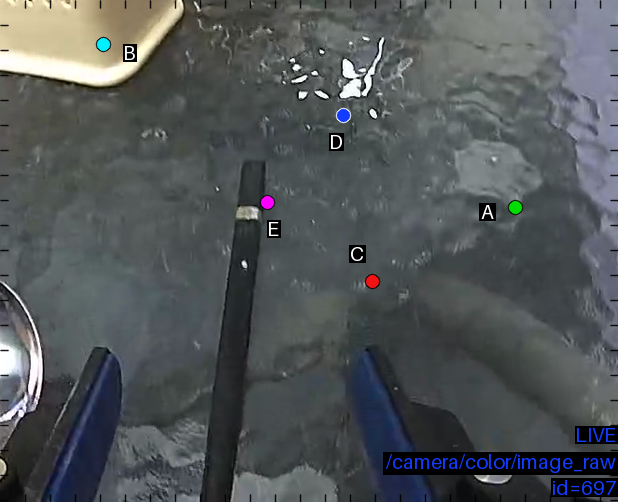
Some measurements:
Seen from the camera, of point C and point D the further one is point D.
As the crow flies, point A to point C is 5.6 cm.
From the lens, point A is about 17.7 cm away.
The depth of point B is 19.4 cm.
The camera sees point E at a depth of 17.6 cm.
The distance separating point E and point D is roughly 4.6 cm.
